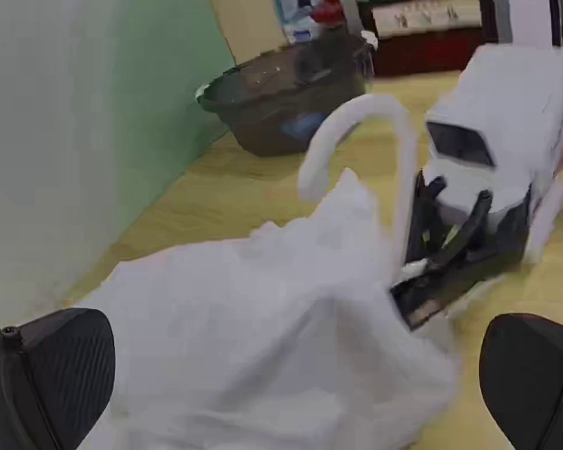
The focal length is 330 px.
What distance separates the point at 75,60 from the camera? about 49.7 centimetres
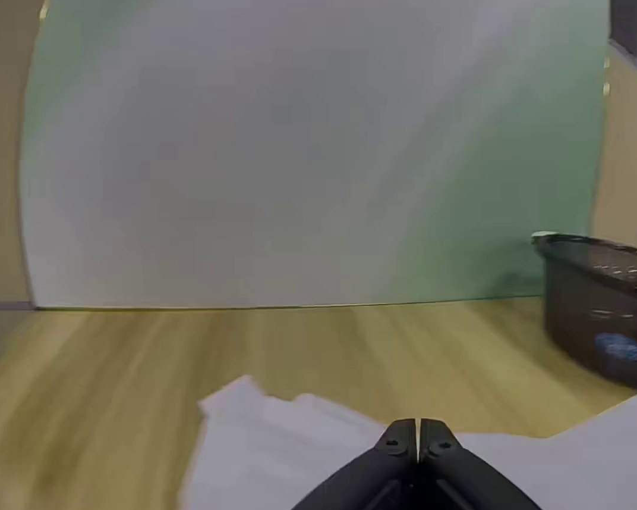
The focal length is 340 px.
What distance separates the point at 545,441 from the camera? about 23.3 centimetres
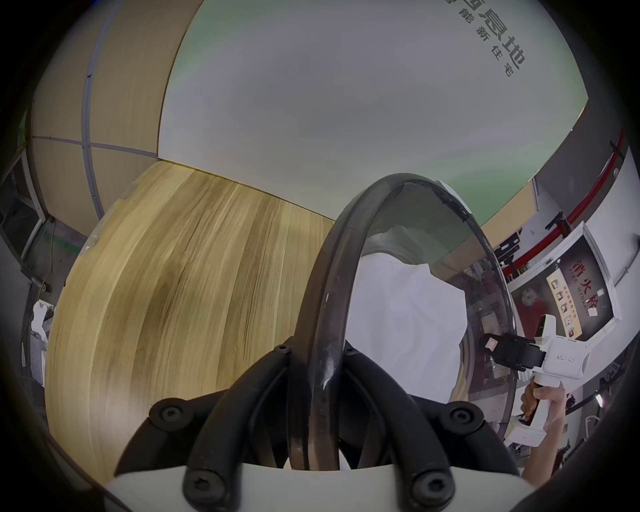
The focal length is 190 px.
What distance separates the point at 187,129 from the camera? about 32.8 centimetres
